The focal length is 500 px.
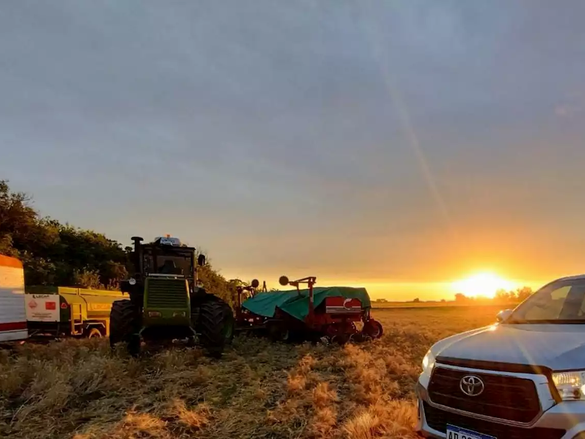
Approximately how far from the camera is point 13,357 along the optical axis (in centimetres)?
1212

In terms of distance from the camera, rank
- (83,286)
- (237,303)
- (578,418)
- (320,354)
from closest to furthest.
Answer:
(578,418)
(320,354)
(237,303)
(83,286)

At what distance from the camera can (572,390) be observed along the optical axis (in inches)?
136

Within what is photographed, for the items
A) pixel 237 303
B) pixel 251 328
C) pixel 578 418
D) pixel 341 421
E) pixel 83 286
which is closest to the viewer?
pixel 578 418

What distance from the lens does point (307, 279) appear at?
615 inches

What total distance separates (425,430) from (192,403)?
4183mm

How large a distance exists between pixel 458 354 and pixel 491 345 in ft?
0.92

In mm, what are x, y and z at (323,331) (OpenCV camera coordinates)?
(966, 3469, 15468)

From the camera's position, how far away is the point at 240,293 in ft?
65.7

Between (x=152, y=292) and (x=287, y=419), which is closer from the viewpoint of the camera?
(x=287, y=419)

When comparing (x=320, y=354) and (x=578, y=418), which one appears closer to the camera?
(x=578, y=418)

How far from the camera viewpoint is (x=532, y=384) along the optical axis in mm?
3569

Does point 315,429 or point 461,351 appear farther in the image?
point 315,429

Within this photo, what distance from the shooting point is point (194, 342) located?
39.1ft

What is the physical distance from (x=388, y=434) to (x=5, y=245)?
930 inches

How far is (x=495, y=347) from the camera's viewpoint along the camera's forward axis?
412cm

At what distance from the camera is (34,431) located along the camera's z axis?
20.0ft

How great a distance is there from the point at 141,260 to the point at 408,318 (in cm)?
2932

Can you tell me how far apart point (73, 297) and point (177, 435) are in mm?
11549

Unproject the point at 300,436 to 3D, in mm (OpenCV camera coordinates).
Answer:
(95, 2526, 5818)

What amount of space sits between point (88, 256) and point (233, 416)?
26.8 meters

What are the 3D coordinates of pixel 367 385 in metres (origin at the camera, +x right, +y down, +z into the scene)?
(1.22, 2.72, 8.21)

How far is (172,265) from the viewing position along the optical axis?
13164 millimetres
